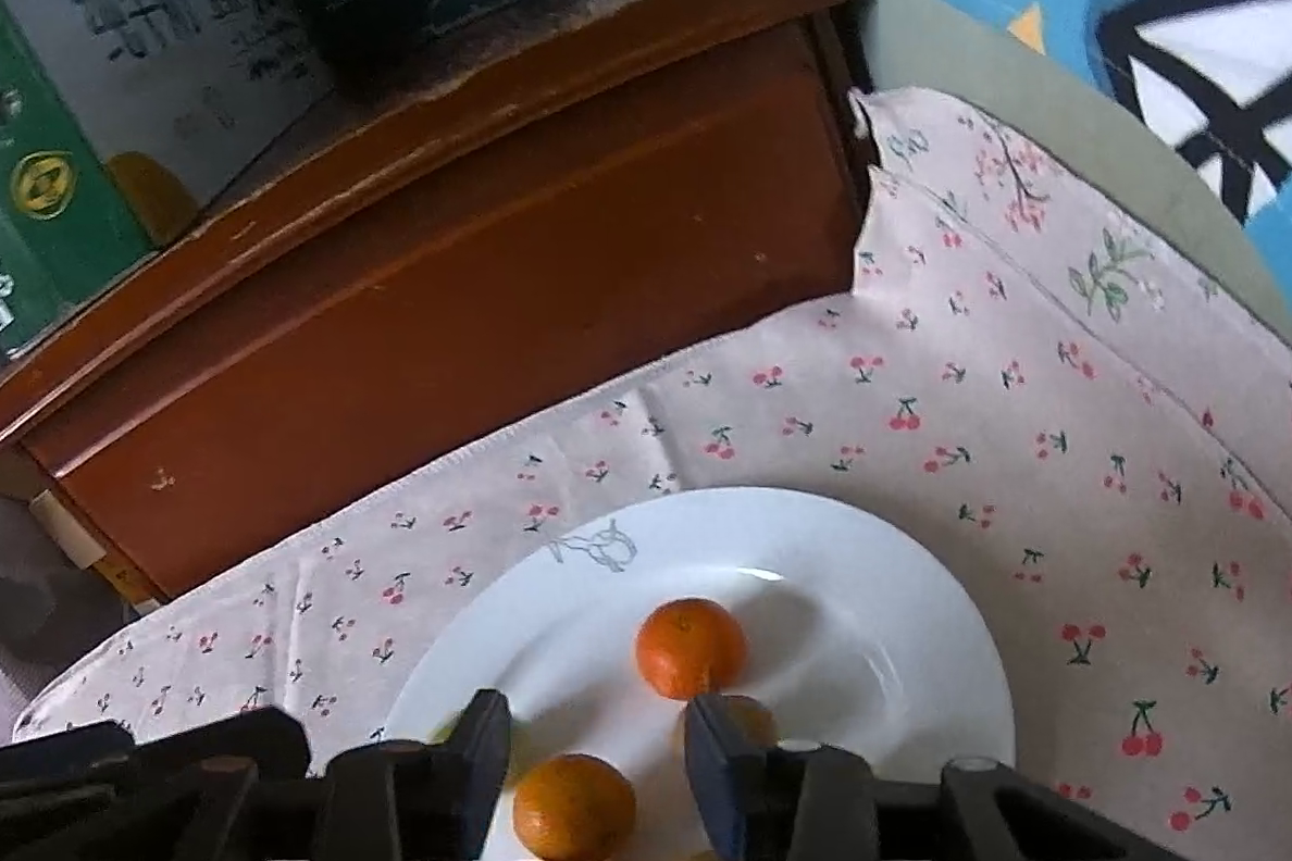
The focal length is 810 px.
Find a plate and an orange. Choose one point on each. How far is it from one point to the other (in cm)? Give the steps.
Plate: at (874, 654), depth: about 22.9 cm
Orange: at (573, 802), depth: about 20.6 cm
Difference in the image plane: about 9.6 cm
Depth difference = 22.9 - 20.6 = 2.3 cm
Total distance = sqrt(difference in the image plane^2 + depth difference^2) = sqrt(9.6^2 + 2.3^2) = 9.9 cm
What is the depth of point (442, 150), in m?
0.285
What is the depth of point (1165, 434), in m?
0.195
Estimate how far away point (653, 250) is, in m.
0.344
